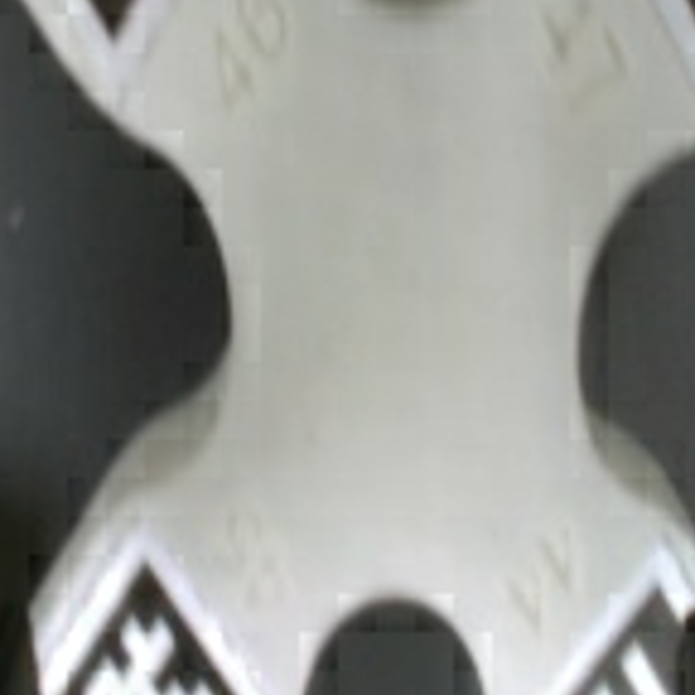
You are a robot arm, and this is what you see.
what is distance of the spot at pixel 214,620 to the camera
Answer:
10 cm
Camera distance of the spot at pixel 364,316?
Answer:
9 cm
Find the depth of the spot at pixel 663,209.
Answer:
13 cm
The spot at pixel 55,509 is how far from the camera?
Answer:
14 cm
